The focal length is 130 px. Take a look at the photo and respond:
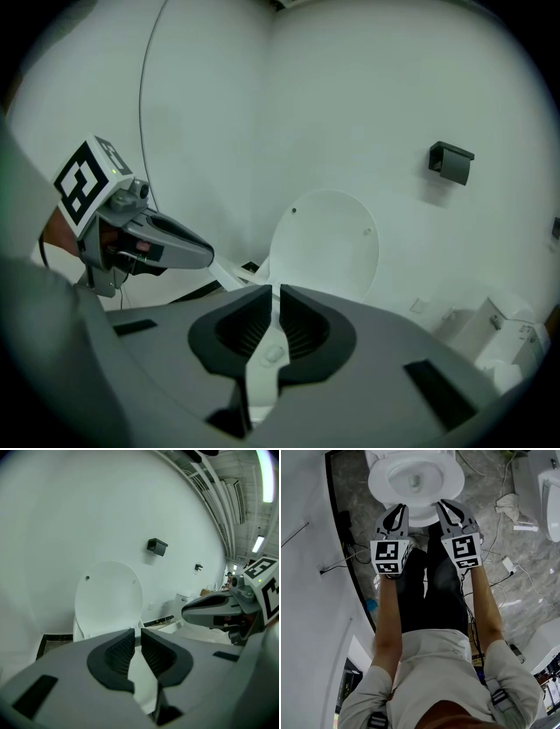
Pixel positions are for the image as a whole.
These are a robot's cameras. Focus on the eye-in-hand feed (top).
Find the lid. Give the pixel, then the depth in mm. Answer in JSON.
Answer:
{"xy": [326, 242], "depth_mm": 421}

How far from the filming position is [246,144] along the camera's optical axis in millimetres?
831

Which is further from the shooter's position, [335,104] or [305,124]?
[305,124]

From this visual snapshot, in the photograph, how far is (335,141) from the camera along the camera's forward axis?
579 millimetres

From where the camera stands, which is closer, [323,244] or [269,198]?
[323,244]

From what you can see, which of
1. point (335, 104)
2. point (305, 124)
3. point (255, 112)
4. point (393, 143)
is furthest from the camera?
point (255, 112)

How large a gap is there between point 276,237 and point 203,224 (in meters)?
0.52

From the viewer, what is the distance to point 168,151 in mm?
477

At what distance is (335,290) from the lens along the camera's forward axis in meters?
0.39

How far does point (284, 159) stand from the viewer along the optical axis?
0.78m

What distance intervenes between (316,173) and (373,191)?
305mm

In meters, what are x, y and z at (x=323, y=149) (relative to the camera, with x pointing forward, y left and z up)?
(0.626, -0.231, 0.386)

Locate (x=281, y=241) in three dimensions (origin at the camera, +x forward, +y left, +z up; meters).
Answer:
(0.508, -0.008, -0.072)

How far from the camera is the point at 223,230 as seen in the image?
2.917ft

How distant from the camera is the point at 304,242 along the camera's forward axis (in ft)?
1.52

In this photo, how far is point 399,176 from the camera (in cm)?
44.6

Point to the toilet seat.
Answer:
(265, 368)

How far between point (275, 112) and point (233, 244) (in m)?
0.99

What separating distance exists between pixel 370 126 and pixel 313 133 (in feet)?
0.98
